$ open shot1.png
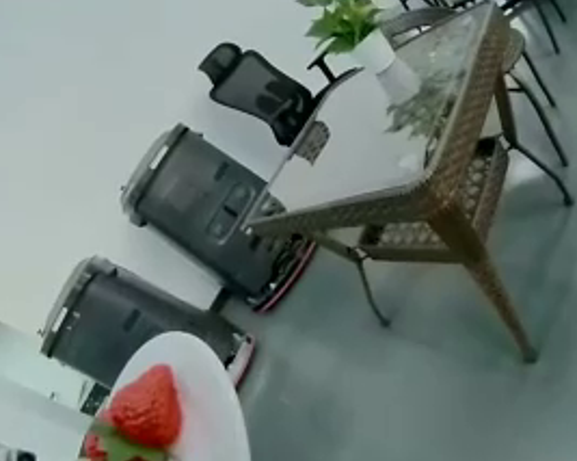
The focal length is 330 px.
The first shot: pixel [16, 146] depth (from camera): 1.80 m.
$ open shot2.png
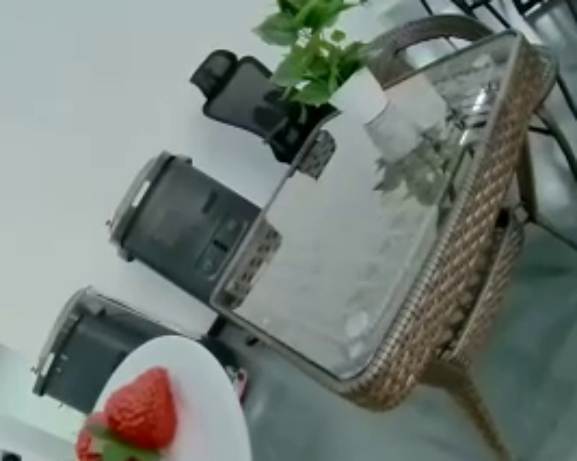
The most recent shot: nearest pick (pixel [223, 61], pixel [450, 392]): Pixel [450, 392].
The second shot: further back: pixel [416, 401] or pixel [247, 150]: Pixel [247, 150].
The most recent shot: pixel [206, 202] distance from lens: 1.63 m.
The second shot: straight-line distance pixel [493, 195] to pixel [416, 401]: 0.77 m.
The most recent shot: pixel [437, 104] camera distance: 0.56 m.
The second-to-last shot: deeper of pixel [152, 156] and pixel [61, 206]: Pixel [61, 206].
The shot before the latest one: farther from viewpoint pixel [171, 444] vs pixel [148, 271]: Pixel [148, 271].
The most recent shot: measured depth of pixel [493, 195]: 0.38 m.
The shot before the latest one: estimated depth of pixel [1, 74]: 1.76 m.
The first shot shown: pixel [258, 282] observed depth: 1.85 m.
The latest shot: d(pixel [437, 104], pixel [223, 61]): 1.83 m.
